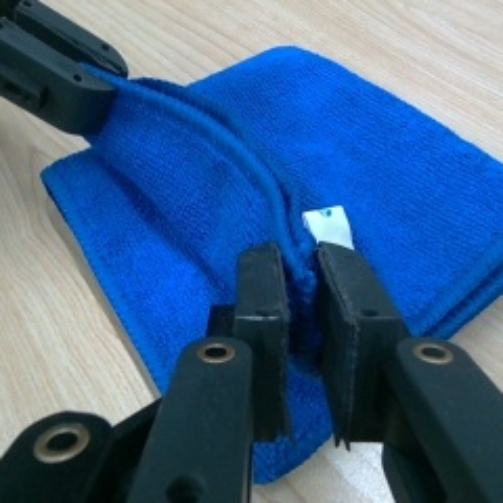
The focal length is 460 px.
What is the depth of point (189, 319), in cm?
14.5
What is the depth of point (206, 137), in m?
0.136
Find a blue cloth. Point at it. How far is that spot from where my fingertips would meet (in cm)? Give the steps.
Where the fingertips would meet: at (292, 286), depth ≈ 11.2 cm
Blue cloth: at (281, 139), depth ≈ 18.9 cm
Forward = object depth - fingertip depth = 18.9 - 11.2 = 7.7 cm
Right of the fingertips ≈ 0.2 cm
Down from the fingertips ≈ -5.5 cm
Distance = √(forward² + right² + down²) = √(7.7² + 0.2² + (-5.5)²) = 9.5 cm
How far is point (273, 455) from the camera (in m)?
0.112
